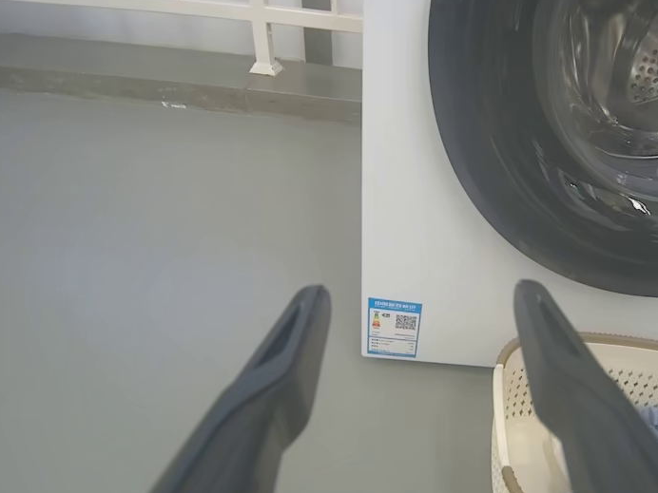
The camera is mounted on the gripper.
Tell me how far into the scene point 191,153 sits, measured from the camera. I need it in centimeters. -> Somewhere near 108.7 centimeters.
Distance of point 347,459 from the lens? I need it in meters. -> It's about 0.546 meters away.
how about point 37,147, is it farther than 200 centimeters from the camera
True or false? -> false
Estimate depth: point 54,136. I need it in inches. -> 45.0 inches.
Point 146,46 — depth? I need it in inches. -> 52.3 inches, roughly.
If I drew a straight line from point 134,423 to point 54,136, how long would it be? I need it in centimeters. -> roughly 79.3 centimeters
